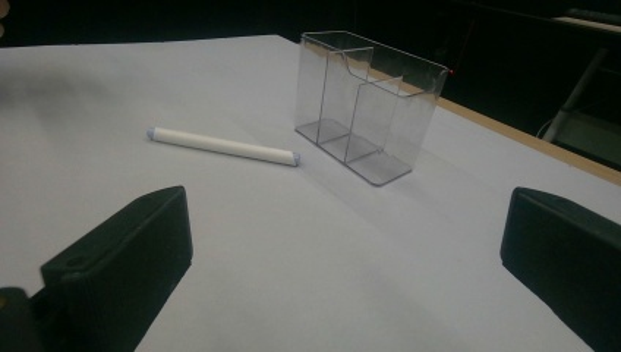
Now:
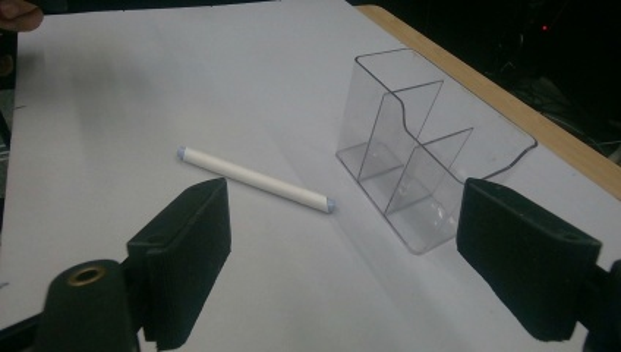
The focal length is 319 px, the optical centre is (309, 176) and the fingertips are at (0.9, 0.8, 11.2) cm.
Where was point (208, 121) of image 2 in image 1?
[172, 114]
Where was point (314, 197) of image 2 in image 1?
[280, 153]
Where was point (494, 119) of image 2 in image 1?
[417, 62]
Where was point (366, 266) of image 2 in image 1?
[337, 198]
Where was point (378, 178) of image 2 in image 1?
[334, 141]
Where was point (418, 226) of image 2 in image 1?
[374, 169]
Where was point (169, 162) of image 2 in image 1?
[138, 142]
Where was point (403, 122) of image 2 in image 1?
[347, 68]
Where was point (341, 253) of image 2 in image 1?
[313, 191]
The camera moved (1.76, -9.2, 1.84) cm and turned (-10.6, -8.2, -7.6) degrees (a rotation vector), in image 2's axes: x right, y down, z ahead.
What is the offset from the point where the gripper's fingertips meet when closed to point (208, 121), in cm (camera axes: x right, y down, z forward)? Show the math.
Same point in image 1: (172, 114)
Lens distortion: small
With the camera's turn undone = (172, 114) rotated by (10.6, 8.2, 7.6) degrees = (230, 39)
Shift in y = 39 - 121 = -82 px
Pixels from centre = 39 - 176 = -137 px
Depth = (focal length × move down - pixels from centre × move ahead) / shift = (319 × (-9.2) - (-137) × 1.84) / (-82) = (-2934.8 - (-252.08)) / (-82) = -2682.72 / (-82) = 32.7 cm
Right of the camera = (x - centre x) × depth / focal length = (208 - 309) × 32.7 / 319 = -10.4 cm
Down from the camera = (y - centre y) × depth / focal length = (121 - 176) × 32.7 / 319 = -5.6 cm
Offset = (right, down, depth) - fingertips = (-10.4, -5.6, 32.7) - (0.9, 0.8, 11.2) = (-11.3, -6.4, 21.5) cm
Would closing now pinch that exact spot? no
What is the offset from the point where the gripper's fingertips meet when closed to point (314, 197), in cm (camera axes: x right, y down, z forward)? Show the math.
Same point in image 1: (280, 153)
Lens distortion: small
With the camera's turn undone = (280, 153) rotated by (10.6, 8.2, 7.6) degrees = (333, 92)
Shift in y = 92 - 197 = -105 px
Pixels from centre = 92 - 176 = -84 px
Depth = (focal length × move down - pixels from centre × move ahead) / shift = (319 × (-9.2) - (-84) × 1.84) / (-105) = (-2934.8 - (-154.56)) / (-105) = -2780.24 / (-105) = 26.5 cm
Right of the camera = (x - centre x) × depth / focal length = (314 - 309) × 26.5 / 319 = 0.4 cm
Down from the camera = (y - centre y) × depth / focal length = (197 - 176) × 26.5 / 319 = 1.7 cm
Offset = (right, down, depth) - fingertips = (0.4, 1.7, 26.5) - (0.9, 0.8, 11.2) = (-0.5, 0.9, 15.3) cm
Would closing now pinch that exact spot? no
